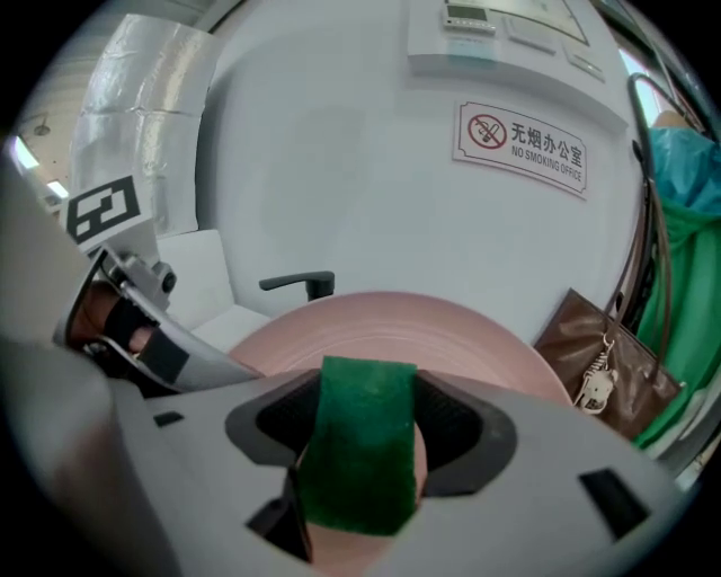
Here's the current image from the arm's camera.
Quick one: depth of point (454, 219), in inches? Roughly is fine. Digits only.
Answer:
10
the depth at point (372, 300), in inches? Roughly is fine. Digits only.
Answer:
5
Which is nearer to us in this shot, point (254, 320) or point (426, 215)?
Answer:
point (426, 215)
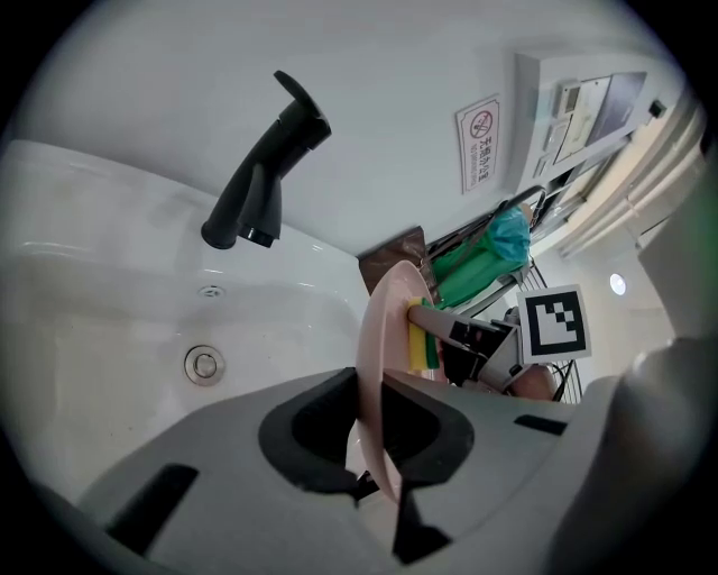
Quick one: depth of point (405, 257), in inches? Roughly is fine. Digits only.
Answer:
20
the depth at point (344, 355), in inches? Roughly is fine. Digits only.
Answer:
16
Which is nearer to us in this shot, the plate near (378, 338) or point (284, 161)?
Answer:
plate near (378, 338)
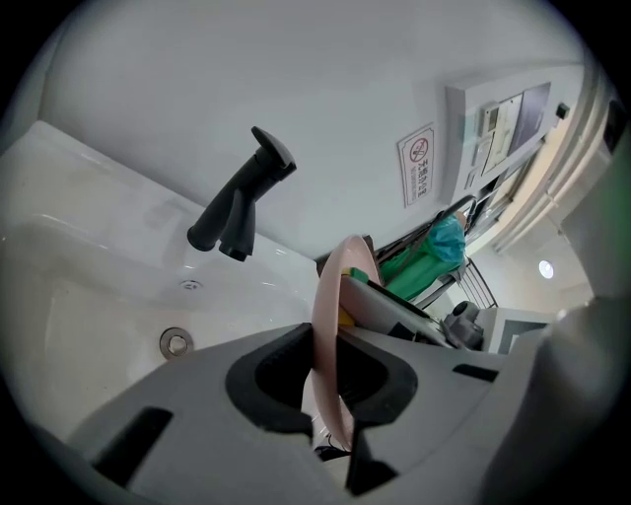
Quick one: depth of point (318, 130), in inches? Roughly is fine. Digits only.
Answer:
8
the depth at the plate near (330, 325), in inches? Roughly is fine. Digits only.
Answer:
4
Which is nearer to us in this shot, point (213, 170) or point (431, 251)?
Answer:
point (213, 170)
